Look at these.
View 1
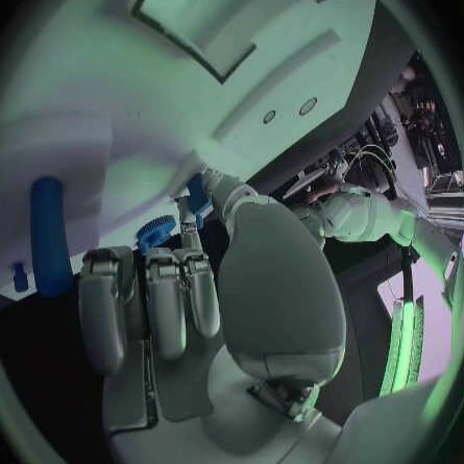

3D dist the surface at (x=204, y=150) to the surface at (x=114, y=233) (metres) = 0.125
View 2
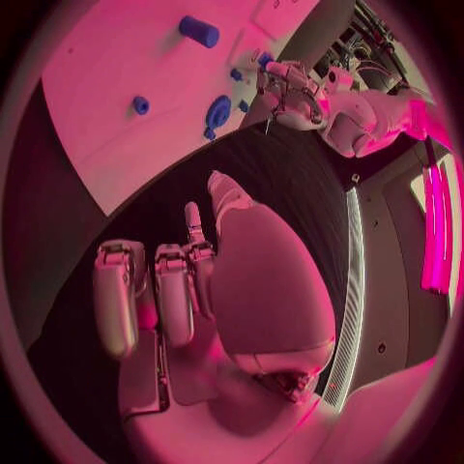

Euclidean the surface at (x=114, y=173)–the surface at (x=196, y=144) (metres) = 0.182
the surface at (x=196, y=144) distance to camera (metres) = 0.261
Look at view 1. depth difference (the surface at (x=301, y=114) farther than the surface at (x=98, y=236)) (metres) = 0.022
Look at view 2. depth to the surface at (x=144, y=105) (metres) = 0.085
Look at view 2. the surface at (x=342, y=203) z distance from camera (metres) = 1.509
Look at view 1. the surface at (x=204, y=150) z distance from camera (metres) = 0.112
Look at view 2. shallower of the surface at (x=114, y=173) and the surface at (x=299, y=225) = surface at (x=114, y=173)
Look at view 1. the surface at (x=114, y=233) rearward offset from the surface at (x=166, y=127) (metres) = 0.058
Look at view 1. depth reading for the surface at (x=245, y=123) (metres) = 0.098
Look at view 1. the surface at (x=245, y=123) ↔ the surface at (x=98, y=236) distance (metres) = 0.163
